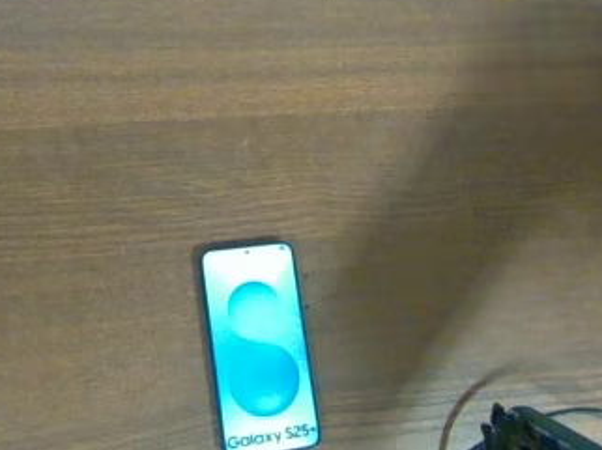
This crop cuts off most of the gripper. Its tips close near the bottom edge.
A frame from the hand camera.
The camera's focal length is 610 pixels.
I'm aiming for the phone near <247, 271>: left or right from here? Right.
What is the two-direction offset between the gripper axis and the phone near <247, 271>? Right by 2.3 centimetres / down by 17.4 centimetres.
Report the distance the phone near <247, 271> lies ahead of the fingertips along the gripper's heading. 34.0 centimetres.
